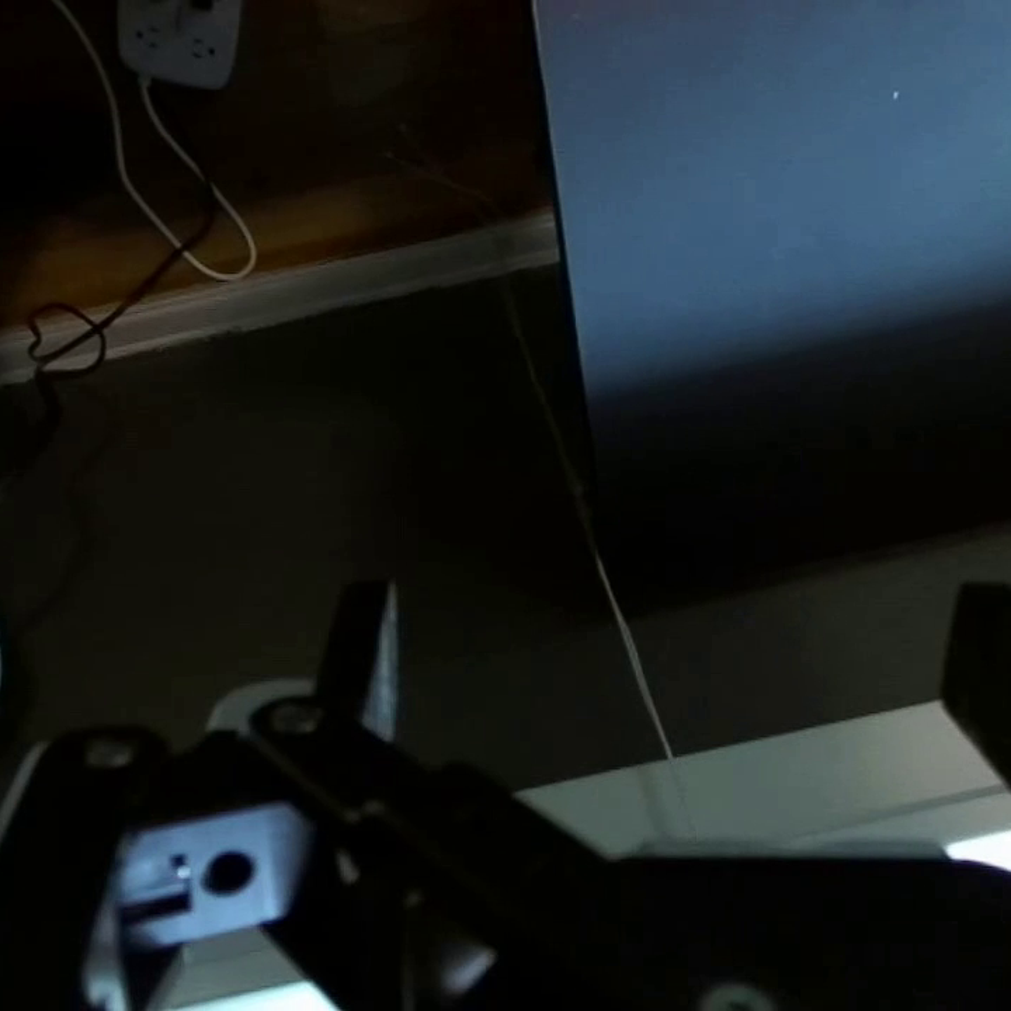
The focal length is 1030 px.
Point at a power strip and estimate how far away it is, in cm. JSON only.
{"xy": [173, 58], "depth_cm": 92.0}
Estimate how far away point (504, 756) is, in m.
0.442
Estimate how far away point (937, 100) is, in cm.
39.0
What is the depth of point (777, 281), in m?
0.419
